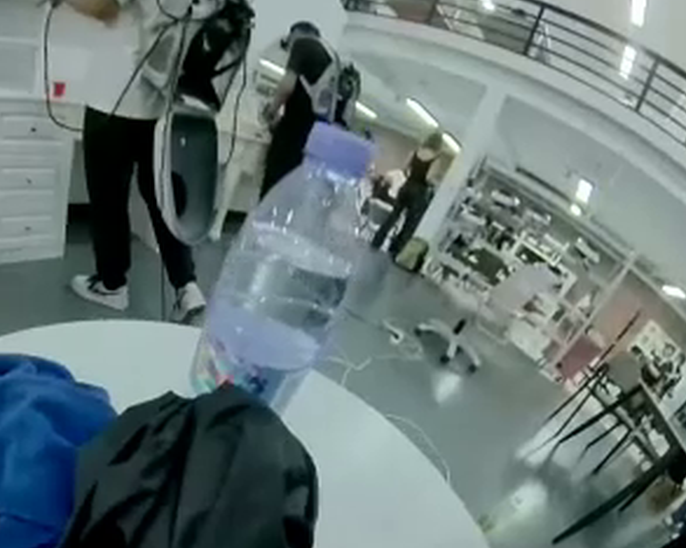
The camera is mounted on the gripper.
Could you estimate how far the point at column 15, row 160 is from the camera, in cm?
110.3
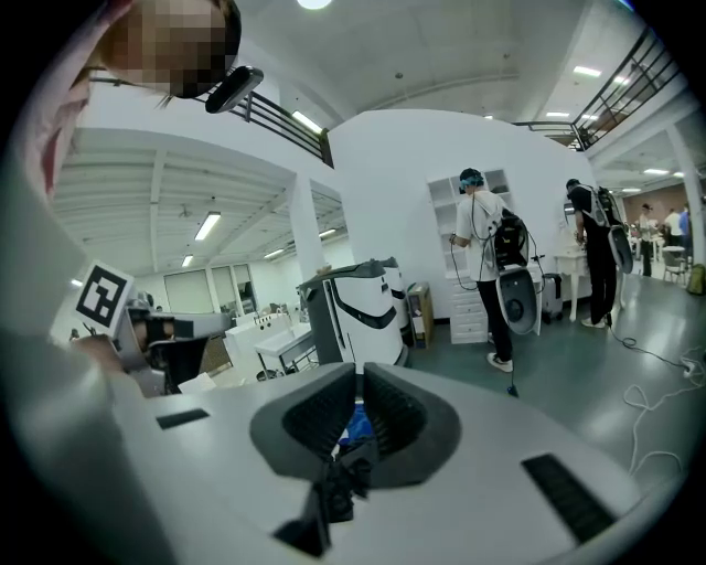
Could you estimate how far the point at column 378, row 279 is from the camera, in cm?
128.5
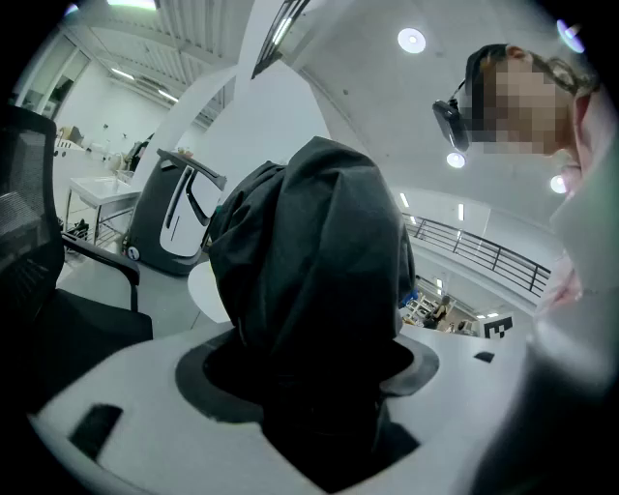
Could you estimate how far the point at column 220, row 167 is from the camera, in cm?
208.5
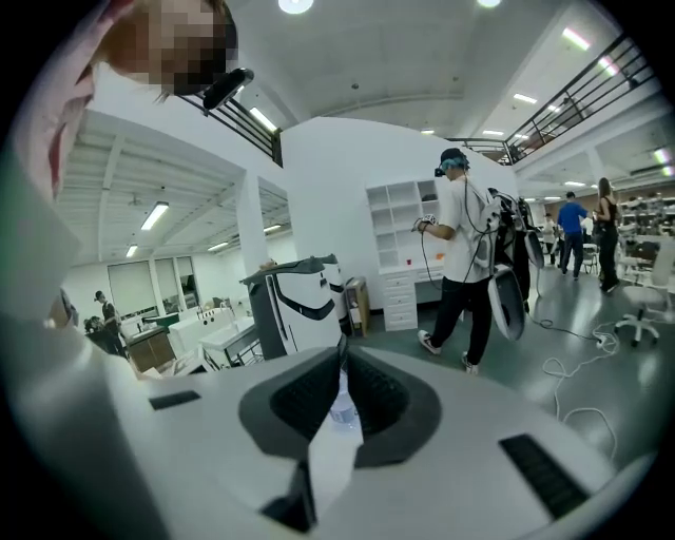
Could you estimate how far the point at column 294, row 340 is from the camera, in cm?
119.8
